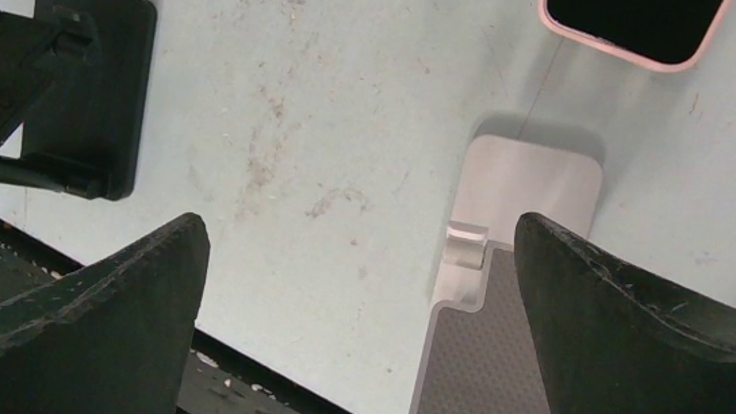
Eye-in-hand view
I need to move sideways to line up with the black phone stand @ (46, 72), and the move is 13.6 centimeters to the left.
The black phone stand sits 25.2 centimeters from the camera.
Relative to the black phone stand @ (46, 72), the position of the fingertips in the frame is lower.
